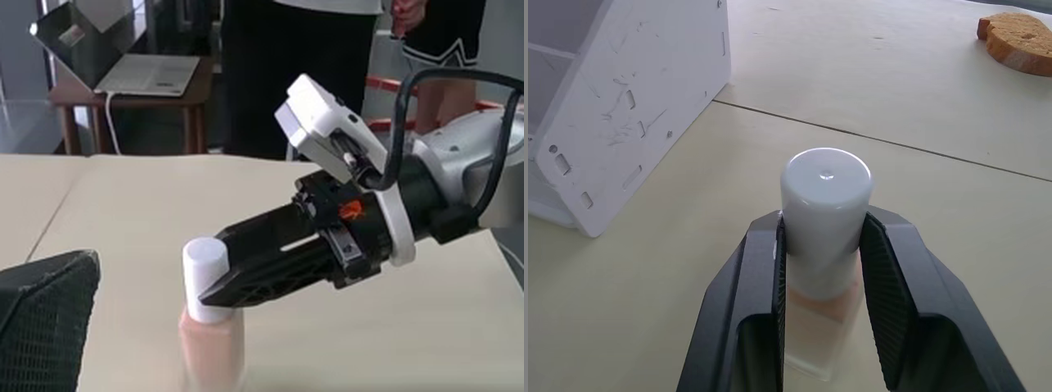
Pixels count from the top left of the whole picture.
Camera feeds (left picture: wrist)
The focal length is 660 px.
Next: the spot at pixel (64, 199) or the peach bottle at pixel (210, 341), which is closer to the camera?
the peach bottle at pixel (210, 341)
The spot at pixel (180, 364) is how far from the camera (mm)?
approx. 425 mm
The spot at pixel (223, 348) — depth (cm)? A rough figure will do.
approx. 37 cm
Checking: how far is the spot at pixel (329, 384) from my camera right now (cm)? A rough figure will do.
approx. 41 cm
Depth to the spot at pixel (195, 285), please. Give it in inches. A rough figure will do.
approx. 14 in
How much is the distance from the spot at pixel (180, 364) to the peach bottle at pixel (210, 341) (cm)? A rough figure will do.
approx. 7 cm
